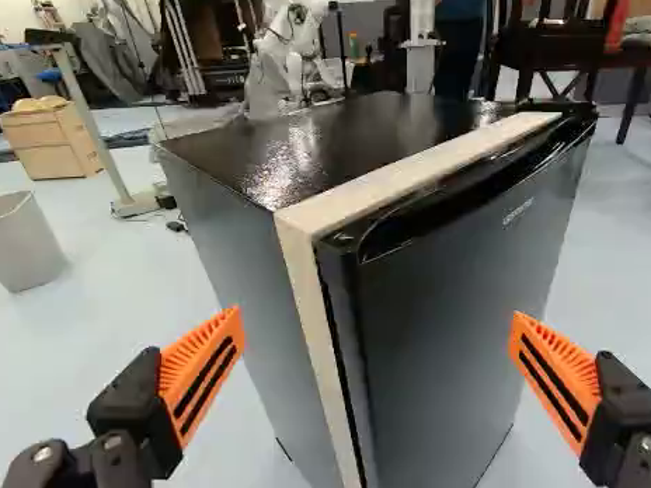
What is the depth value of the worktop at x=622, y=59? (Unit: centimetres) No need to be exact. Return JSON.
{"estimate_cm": 164}
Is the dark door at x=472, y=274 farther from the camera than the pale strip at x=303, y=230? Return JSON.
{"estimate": true}
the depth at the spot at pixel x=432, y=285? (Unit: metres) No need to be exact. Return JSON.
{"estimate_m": 0.29}
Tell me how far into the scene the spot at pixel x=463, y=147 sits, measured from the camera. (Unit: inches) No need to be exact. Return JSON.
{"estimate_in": 14}
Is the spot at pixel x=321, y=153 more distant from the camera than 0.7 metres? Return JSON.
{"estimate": false}
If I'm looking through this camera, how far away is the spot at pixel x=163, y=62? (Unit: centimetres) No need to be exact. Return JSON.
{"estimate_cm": 572}
